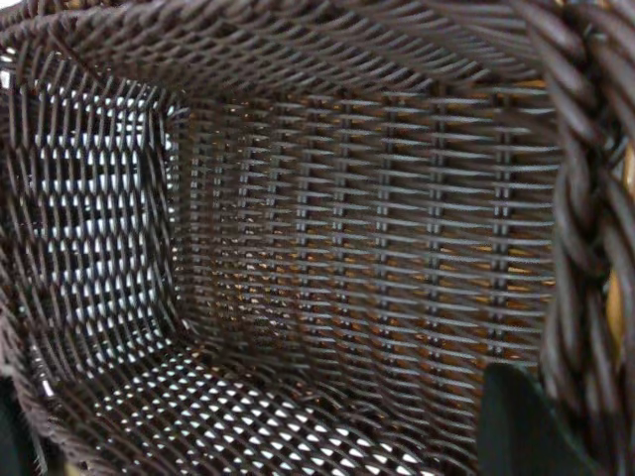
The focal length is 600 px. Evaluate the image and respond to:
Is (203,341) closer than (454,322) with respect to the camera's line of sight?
No

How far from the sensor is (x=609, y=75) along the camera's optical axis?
124mm

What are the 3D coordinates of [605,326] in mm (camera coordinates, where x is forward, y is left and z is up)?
(122, -59, -17)

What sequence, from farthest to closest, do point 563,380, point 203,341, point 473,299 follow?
point 203,341
point 473,299
point 563,380

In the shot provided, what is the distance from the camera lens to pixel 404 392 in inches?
10.96

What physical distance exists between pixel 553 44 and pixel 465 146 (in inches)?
5.14

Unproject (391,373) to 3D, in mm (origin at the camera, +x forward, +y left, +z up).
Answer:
(282, -37, -61)

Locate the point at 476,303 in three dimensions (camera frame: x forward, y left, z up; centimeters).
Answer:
(25.6, -6.9, -2.6)

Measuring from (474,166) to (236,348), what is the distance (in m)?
0.167

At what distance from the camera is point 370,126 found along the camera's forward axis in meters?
0.284

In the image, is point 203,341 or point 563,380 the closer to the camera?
point 563,380

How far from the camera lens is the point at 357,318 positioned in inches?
11.42

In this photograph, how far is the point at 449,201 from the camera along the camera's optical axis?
262 mm

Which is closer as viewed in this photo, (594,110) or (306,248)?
(594,110)

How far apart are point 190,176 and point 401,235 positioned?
5.77 inches

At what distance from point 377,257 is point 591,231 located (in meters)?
0.160

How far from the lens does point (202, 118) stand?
351mm

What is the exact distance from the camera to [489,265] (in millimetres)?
252

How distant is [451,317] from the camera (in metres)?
0.261

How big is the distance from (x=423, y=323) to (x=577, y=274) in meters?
0.148

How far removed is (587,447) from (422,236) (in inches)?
6.56

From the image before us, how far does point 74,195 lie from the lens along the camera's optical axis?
34.3 cm

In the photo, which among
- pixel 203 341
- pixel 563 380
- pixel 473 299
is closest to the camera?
pixel 563 380
